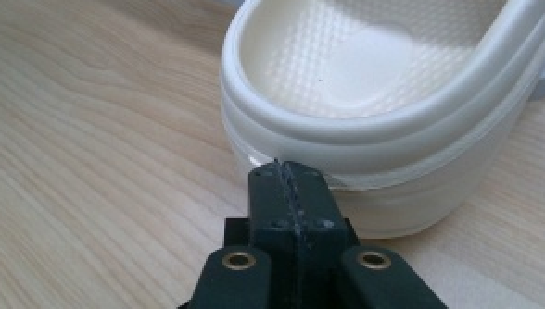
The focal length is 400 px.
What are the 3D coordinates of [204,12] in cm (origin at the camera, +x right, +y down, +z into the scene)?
(-4.0, -8.3, 23.6)

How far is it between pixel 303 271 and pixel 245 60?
0.062 meters

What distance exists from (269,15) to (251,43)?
0.016 metres

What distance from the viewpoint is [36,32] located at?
0.850ft

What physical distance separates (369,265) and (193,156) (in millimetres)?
121

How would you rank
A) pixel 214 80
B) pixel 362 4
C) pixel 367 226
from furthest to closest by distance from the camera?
pixel 214 80, pixel 362 4, pixel 367 226

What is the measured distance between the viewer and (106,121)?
201 mm

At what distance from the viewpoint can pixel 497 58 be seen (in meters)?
0.088

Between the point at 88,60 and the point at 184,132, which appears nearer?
the point at 184,132

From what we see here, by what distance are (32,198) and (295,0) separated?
0.480 feet

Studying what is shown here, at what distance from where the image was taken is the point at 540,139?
15.4 centimetres

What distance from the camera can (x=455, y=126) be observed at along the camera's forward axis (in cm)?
8.9

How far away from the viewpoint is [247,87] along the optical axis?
0.097 meters

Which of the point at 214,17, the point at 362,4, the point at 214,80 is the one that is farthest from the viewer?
the point at 214,17

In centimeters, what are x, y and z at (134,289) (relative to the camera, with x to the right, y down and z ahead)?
(-5.2, 5.1, 14.7)

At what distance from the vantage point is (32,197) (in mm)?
181

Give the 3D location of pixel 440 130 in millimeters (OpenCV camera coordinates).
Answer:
(35, -5, 88)

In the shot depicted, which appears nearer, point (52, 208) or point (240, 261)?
point (240, 261)

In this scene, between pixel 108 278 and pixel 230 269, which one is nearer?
pixel 230 269

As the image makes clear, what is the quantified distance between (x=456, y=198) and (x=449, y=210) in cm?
1.5

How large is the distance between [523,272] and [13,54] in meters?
0.290

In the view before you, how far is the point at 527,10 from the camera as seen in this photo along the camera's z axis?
0.089 meters

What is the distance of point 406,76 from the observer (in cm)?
13.4
